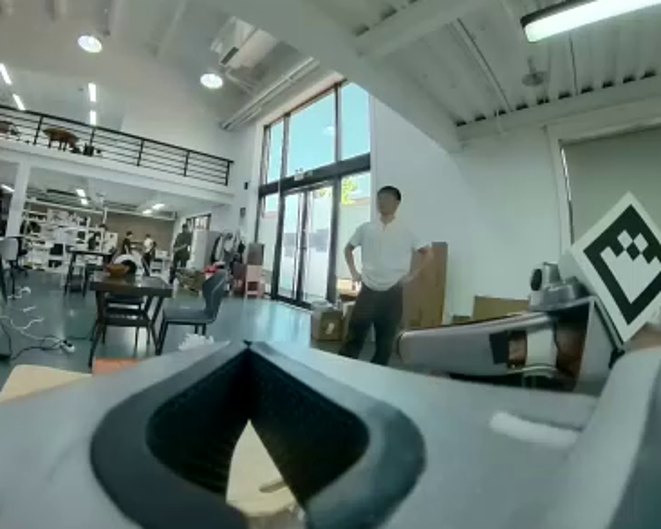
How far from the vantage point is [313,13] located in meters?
1.275

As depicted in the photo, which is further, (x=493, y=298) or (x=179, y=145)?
(x=179, y=145)

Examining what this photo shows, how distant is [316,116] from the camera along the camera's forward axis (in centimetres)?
488.8

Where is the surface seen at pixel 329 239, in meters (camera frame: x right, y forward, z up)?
(-0.008, 4.727, 0.423)

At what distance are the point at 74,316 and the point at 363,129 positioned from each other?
482.7 cm

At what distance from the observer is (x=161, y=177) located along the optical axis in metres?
5.196

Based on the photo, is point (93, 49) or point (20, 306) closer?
point (20, 306)

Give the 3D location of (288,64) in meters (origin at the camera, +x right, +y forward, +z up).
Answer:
(-0.632, 4.521, 3.968)

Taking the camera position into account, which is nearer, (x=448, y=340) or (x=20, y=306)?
(x=448, y=340)

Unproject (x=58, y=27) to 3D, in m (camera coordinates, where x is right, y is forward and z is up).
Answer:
(-5.957, 2.678, 5.387)

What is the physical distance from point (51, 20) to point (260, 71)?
5.531 metres

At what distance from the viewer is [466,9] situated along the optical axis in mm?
1121

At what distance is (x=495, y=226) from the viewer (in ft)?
9.335

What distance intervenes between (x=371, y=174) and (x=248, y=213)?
3.217 metres

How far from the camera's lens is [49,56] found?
2.891 m

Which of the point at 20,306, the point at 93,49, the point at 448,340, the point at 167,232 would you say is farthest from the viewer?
the point at 167,232

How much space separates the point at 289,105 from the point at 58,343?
5.602 m

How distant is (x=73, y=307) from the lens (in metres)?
2.370

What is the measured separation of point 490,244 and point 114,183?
7.007m

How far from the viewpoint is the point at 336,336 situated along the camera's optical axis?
342.8cm

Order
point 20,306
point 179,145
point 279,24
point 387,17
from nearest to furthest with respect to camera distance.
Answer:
point 279,24, point 387,17, point 20,306, point 179,145

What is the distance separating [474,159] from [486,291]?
1.400m

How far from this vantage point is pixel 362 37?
1.537 meters
